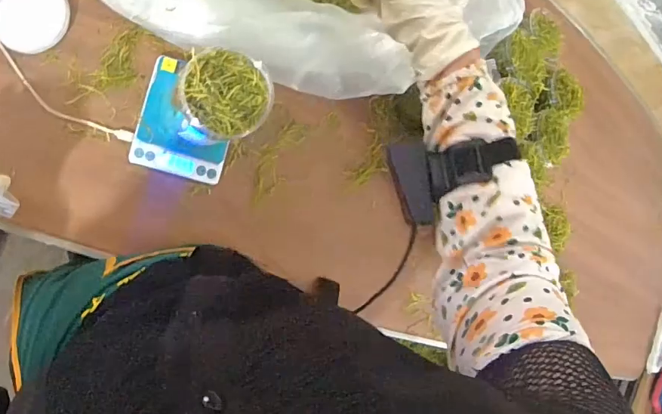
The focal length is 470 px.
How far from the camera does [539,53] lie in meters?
0.611

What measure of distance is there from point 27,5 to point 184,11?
176 millimetres

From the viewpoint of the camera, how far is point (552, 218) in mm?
607

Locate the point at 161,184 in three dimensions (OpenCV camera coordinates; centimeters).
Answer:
(-18.7, -2.6, 49.2)

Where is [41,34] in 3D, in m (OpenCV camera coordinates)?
(-0.302, -0.194, 0.407)

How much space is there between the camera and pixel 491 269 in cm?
34.4

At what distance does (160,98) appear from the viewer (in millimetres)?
468

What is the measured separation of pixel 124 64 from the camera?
46.6 centimetres

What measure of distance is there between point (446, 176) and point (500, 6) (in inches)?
12.08

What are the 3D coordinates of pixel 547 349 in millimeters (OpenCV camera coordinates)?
(133, 81, 248)

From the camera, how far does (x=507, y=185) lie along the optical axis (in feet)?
1.155

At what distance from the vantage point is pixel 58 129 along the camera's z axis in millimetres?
435

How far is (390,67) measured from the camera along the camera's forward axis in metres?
0.509

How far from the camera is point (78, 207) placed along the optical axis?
0.452m
